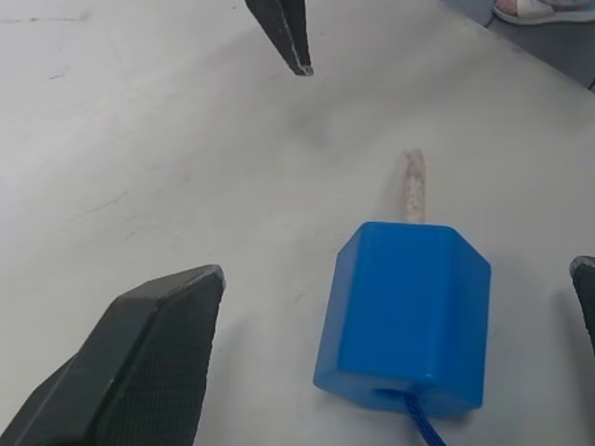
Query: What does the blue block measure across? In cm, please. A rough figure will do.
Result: Approximately 3 centimeters.
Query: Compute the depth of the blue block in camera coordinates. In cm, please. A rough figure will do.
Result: Approximately 9 centimeters.
